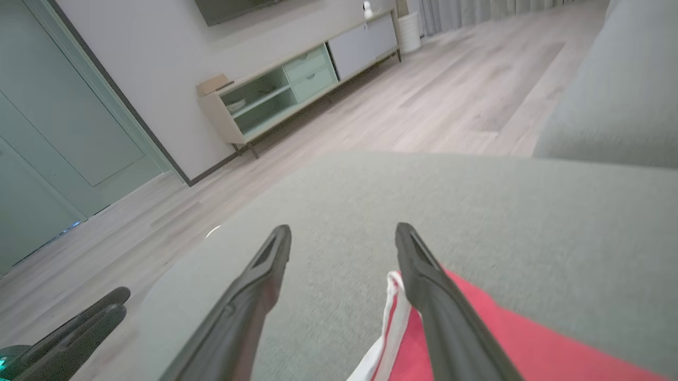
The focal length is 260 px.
From the viewpoint of this photo, the red cloth at pixel (524, 344) is fifteen centimetres away.
Between point (577, 183) and point (305, 110), the one more in the foreground is point (577, 183).
Point (83, 105) and point (595, 205) differ in depth, and the closer of them is point (595, 205).
Point (588, 262) and the red cloth at pixel (524, 344) are nine centimetres apart.
The scene depth at point (335, 47) is two hundred twelve centimetres.
The camera is separated from point (588, 262) by nineteen centimetres.
From where the picture was taken, point (321, 344) is about twenty-two centimetres away.
